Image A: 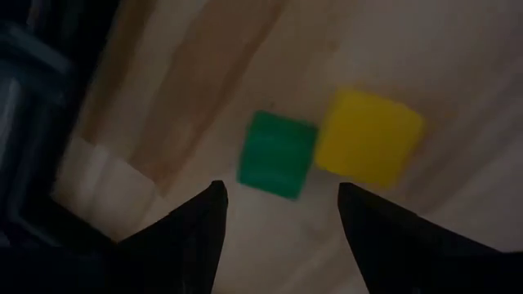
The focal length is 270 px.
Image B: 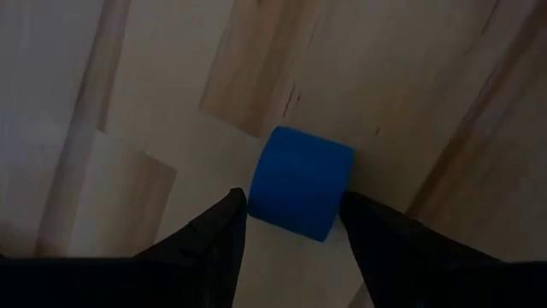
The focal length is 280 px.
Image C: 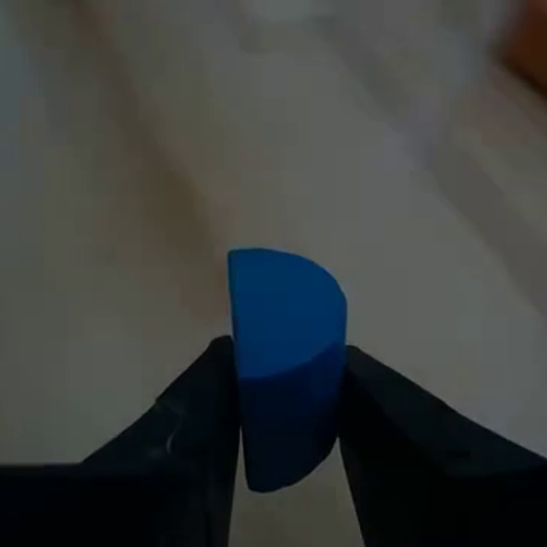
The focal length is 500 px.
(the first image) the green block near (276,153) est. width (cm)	3
